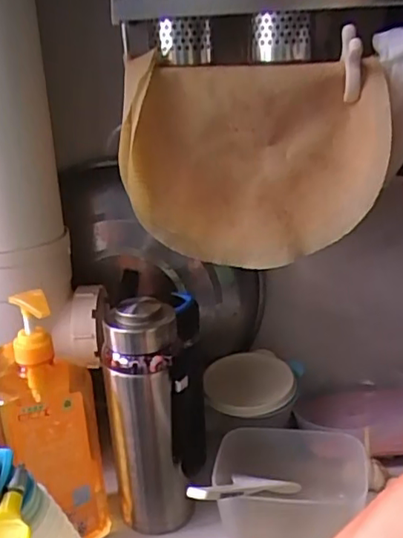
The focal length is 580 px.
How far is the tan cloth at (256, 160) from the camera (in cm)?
56.2
